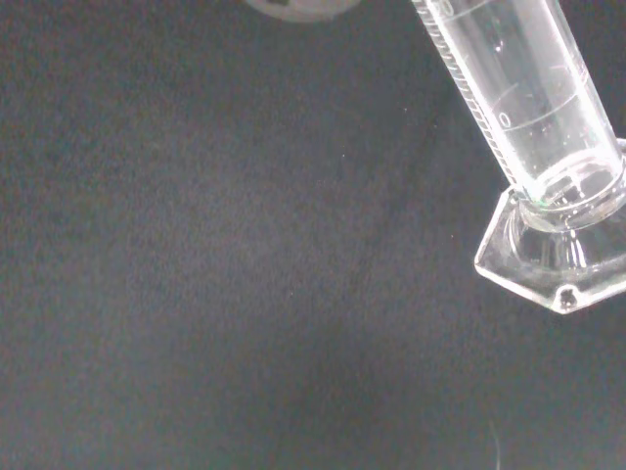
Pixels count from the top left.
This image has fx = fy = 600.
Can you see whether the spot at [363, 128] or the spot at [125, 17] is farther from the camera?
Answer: the spot at [363, 128]
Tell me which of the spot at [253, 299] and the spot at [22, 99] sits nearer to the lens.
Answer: the spot at [22, 99]
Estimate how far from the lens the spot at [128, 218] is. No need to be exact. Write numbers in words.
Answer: eleven inches
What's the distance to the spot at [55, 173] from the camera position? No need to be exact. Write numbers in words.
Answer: eleven inches
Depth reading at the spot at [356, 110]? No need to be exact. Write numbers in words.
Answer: eleven inches
